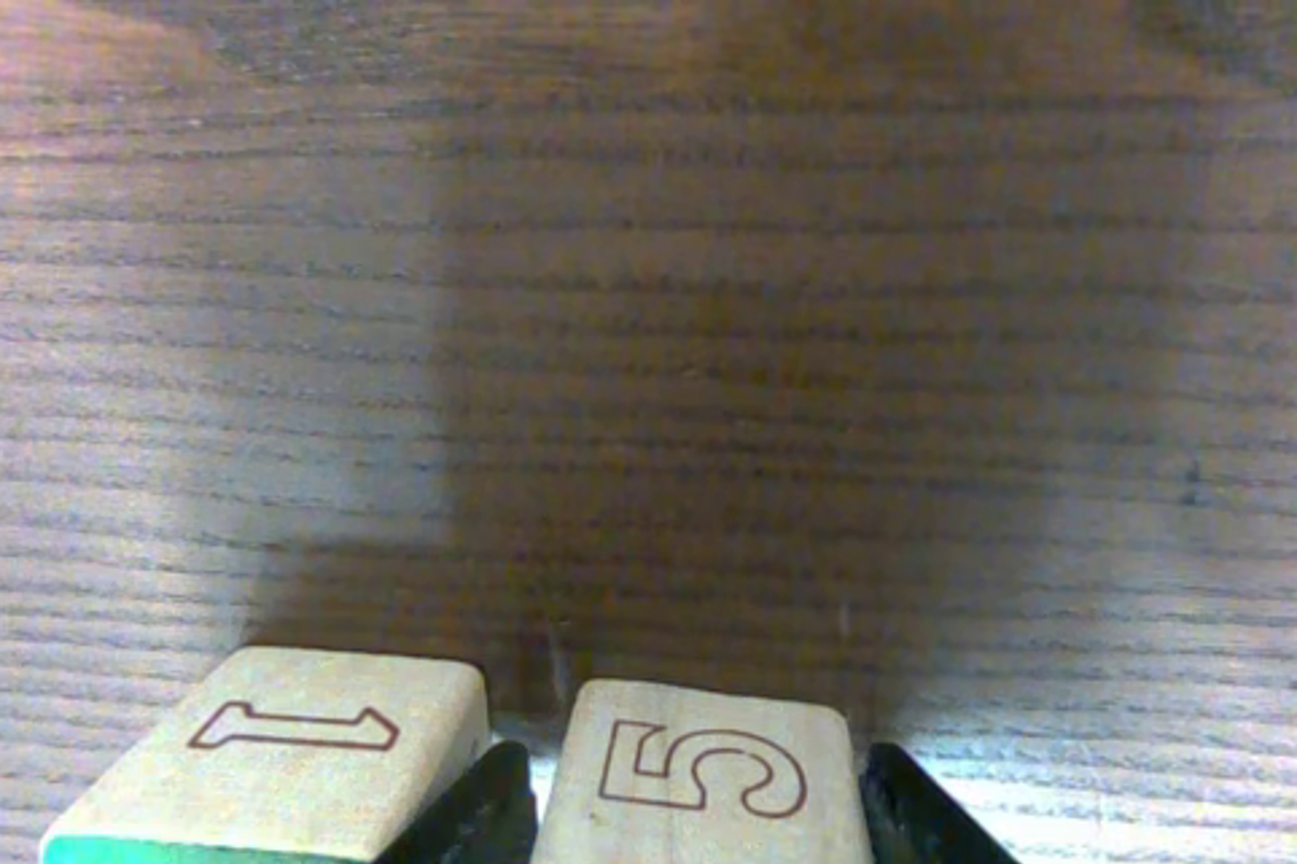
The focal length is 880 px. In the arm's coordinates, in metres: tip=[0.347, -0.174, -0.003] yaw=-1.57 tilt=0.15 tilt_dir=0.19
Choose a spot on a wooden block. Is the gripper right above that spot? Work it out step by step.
Wooden block: pixel (700, 781)
Spot straight below the gripper: (677, 761)
Gap right in the image ≈ 0.002 m
Gap up in the image ≈ 0.008 m (measured in the arm's xy plane; from this camera angle, the point appears below the landing spot)
Image right, in the arm's axes = (cos(yaw), sin(yaw)) = (cos(-1.57), sin(-1.57)) = (0.001, -1.000)
Image up, in the arm's axes = (-sin(yaw), cos(yaw)) = (1.000, 0.001)
Move = gap right × image right + gap up × image up = 0.002 × (0.001, -1.000) + 0.008 × (1.000, 0.001) = (0.008, -0.002) m
New position = tip + move = (0.347, -0.174) + (0.008, -0.002) = (0.355, -0.176) m
Length of the move = √(0.008² + (-0.002)²) = 0.008 m
Lined up (within 0.02 m)? 0.008 < 0.02, so yes
